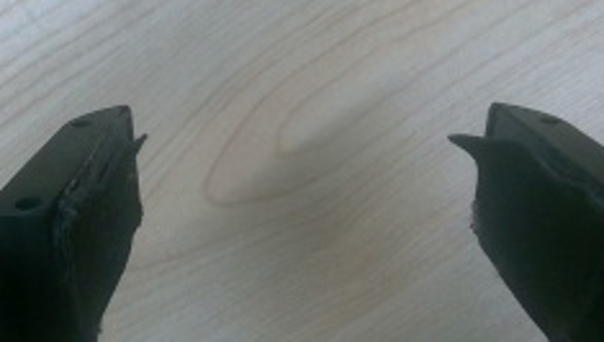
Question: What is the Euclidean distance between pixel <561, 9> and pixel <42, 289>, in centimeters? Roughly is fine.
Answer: 13 cm

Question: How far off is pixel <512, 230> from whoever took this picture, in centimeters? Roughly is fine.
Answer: 10 cm

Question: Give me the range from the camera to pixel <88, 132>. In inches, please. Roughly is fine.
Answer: 4 in

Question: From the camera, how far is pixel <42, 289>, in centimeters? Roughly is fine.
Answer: 7 cm

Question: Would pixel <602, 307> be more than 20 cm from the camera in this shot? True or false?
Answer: false

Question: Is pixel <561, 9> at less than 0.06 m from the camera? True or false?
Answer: false

